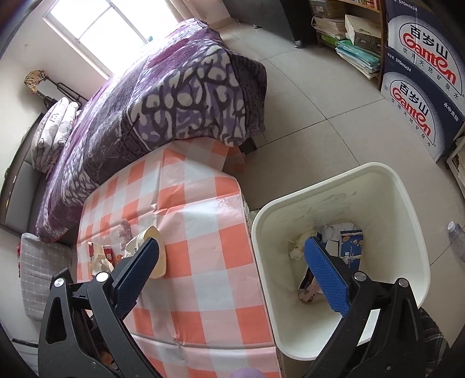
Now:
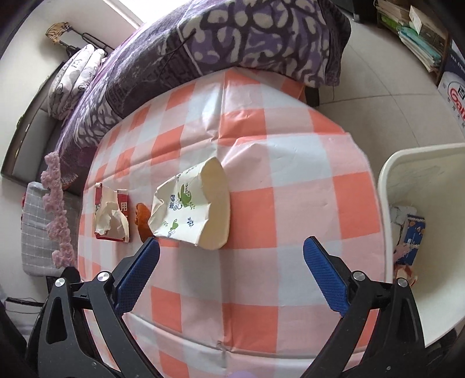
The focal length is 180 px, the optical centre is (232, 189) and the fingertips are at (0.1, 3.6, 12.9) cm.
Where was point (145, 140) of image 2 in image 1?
[117, 209]
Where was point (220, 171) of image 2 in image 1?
[157, 233]
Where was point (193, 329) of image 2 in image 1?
[160, 332]
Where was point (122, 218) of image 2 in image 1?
[109, 264]
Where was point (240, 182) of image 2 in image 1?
[170, 238]
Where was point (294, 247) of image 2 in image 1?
[200, 274]
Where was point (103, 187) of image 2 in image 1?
[94, 244]
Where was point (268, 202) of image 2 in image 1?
[185, 249]
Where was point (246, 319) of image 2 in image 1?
[185, 320]
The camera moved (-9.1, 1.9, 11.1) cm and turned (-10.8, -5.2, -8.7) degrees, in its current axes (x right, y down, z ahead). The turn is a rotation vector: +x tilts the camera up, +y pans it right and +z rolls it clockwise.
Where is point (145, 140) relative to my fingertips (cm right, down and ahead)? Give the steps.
In image 1: (117, 209)
Lens distortion: too large to triangulate
Depth by eye ≈ 27.1 cm
Right of the camera ≈ -14.8 cm
Down from the camera ≈ -8.3 cm
From the fingertips = (right, down, depth) − fingertips = (-14.8, -8.3, 27.1) − (0.1, 3.6, 12.9) = (-14.9, -11.9, 14.2) cm
Between the fingers? no
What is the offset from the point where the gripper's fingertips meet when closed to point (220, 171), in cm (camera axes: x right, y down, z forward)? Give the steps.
In image 1: (157, 233)
Lens distortion: too large to triangulate
Depth by eye ≈ 17.5 cm
Right of the camera = (x − centre x) × depth / focal length = (220 − 232) × 17.5 / 180 = -1.2 cm
Down from the camera = (y − centre y) × depth / focal length = (171 − 189) × 17.5 / 180 = -1.8 cm
From the fingertips = (right, down, depth) − fingertips = (-1.2, -1.8, 17.5) − (0.1, 3.6, 12.9) = (-1.3, -5.4, 4.6) cm
Between the fingers? no
